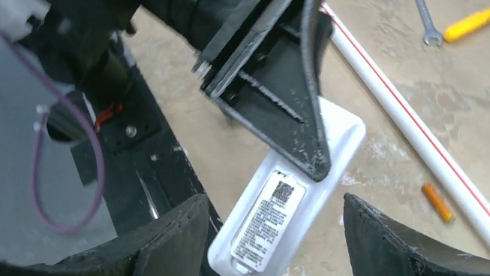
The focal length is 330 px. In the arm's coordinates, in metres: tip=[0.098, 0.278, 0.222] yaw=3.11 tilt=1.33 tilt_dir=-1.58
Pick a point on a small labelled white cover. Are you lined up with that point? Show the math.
Small labelled white cover: at (283, 200)
Spot straight below the gripper: (287, 235)
Gap right in the image ≈ -0.001 m
Gap up in the image ≈ 0.018 m
Image right, in the arm's axes = (cos(yaw), sin(yaw)) = (cos(3.11), sin(3.11)) = (-1.000, 0.032)
Image up, in the arm's axes = (-sin(yaw), cos(yaw)) = (-0.032, -1.000)
Move = gap right × image right + gap up × image up = -0.001 × (-1.000, 0.032) + 0.018 × (-0.032, -1.000) = (0.000, -0.018) m
Target = tip + move = (0.098, 0.278) + (0.000, -0.018) = (0.098, 0.260) m
Distance to move = √(0.000² + (-0.018)²) = 0.018 m
Lined up (within 0.02 m)? 0.018 < 0.02, so yes
